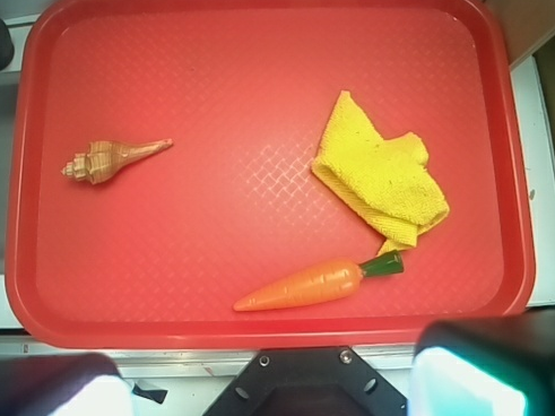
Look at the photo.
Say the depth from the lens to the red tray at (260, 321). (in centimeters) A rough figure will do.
It's 28 centimeters away.

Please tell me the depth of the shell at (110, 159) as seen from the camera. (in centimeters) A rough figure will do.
The shell at (110, 159) sits about 28 centimeters away.

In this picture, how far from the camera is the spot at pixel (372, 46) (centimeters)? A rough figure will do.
Roughly 32 centimeters.

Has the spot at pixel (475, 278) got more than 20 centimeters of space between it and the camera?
yes

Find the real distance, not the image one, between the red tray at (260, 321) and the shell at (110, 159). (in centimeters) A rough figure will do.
Straight line: 17 centimeters.

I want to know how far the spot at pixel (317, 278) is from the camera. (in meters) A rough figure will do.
Around 0.27 meters.

